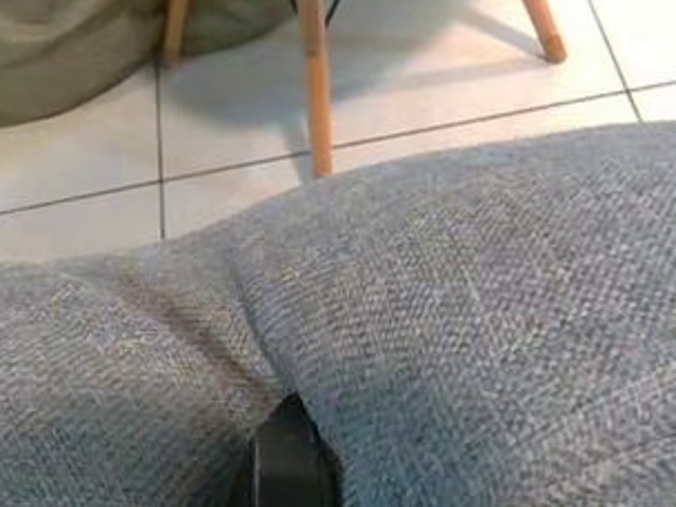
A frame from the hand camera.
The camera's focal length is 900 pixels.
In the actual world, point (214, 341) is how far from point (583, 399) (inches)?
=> 2.1in
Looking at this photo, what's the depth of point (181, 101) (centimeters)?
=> 112.0cm
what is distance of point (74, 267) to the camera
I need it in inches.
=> 5.2in
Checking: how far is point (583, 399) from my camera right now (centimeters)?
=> 7.4cm
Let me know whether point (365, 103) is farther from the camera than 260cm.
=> nope
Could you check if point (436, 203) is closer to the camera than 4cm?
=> nope
